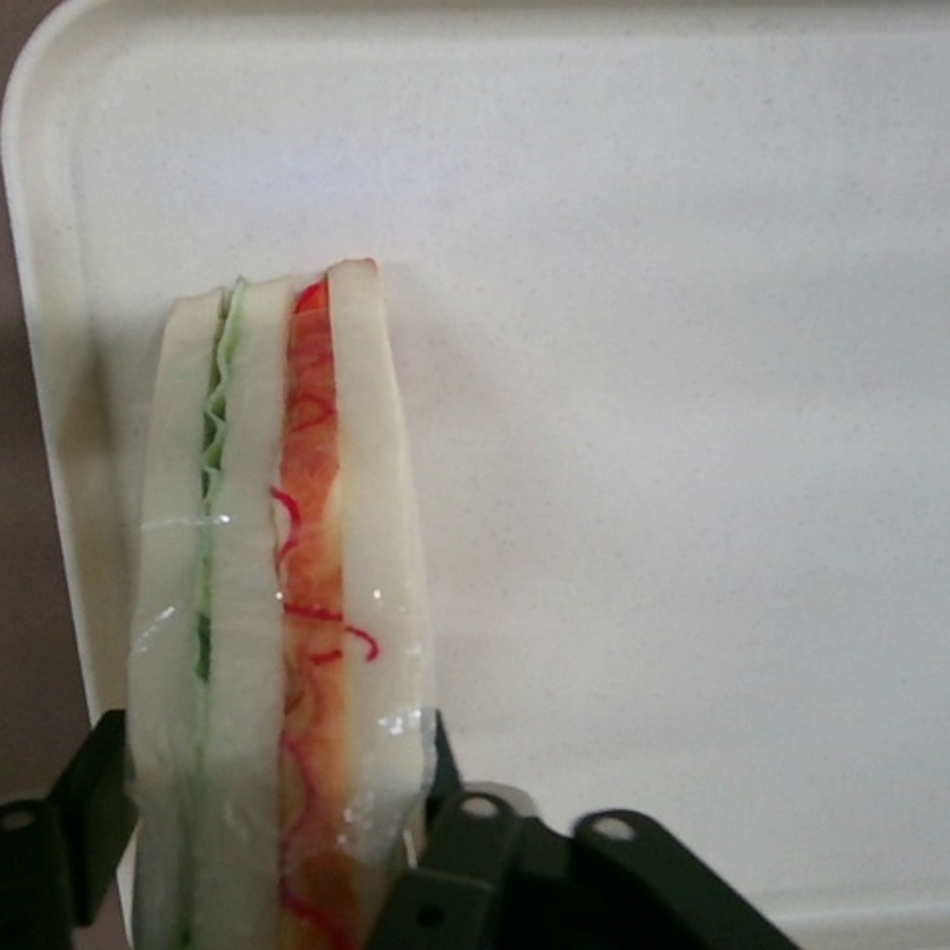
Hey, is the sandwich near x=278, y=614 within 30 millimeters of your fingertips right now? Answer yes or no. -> no
